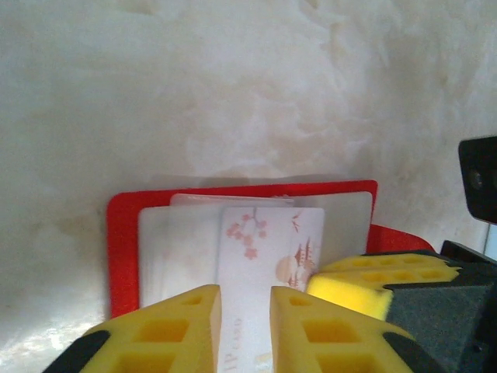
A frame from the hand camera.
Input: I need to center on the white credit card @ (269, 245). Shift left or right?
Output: right
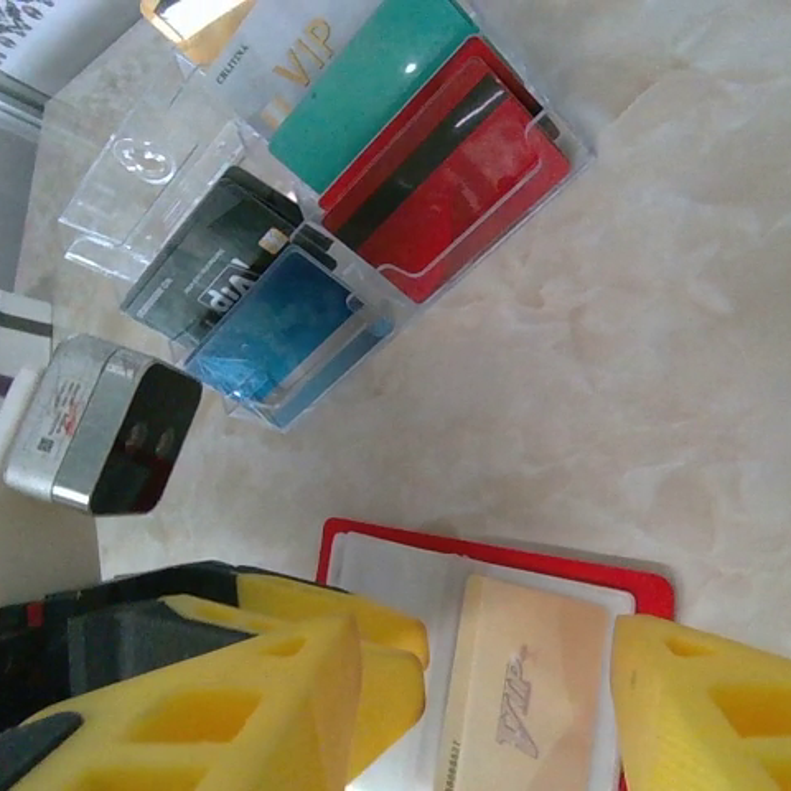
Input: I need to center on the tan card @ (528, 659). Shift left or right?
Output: right
